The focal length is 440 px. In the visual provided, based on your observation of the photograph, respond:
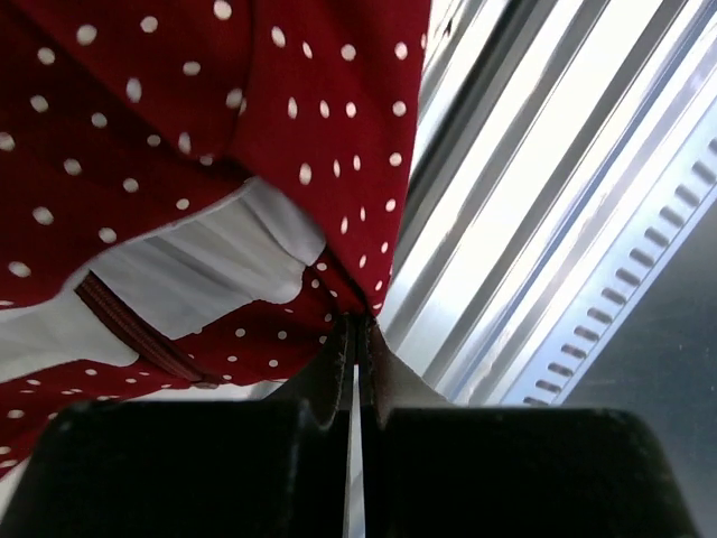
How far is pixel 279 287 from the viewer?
0.147m

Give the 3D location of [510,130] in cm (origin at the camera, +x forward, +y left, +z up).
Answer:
(16.6, -5.9, 5.5)

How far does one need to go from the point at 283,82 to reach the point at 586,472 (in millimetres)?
124

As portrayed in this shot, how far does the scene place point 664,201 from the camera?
0.198 metres

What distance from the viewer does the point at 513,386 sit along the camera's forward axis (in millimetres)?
223

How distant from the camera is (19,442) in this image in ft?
0.502

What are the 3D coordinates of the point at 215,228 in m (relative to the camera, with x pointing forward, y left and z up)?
(0.140, 0.047, 0.015)

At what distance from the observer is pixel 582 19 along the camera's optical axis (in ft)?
0.509

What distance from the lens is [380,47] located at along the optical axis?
0.130 meters

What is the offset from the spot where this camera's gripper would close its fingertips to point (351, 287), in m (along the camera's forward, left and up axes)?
(0.002, 0.001, 0.013)

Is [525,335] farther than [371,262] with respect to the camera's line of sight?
Yes

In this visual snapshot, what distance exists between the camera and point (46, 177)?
124mm

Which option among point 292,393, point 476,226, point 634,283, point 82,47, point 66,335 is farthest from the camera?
point 634,283

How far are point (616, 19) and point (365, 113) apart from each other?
0.105m

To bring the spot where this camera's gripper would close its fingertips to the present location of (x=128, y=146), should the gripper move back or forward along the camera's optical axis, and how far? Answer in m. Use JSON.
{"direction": "back", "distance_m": 0.022}

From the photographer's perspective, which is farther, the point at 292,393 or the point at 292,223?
the point at 292,223

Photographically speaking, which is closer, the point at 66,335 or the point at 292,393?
the point at 292,393

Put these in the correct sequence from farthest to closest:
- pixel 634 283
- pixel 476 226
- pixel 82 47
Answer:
pixel 634 283 → pixel 476 226 → pixel 82 47

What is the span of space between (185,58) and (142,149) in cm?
3.0

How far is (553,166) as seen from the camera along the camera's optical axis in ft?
0.581

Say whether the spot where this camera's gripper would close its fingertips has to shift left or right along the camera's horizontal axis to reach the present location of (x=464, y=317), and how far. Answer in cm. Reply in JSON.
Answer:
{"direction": "right", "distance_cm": 5.0}

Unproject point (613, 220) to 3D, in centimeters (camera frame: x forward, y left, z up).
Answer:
(19.6, -11.7, 2.4)

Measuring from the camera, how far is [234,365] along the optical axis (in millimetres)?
158

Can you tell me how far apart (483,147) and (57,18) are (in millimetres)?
138

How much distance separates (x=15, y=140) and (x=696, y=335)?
0.324 metres

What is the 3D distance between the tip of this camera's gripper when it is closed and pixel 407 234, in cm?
4.6

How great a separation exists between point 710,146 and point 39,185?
0.262 meters
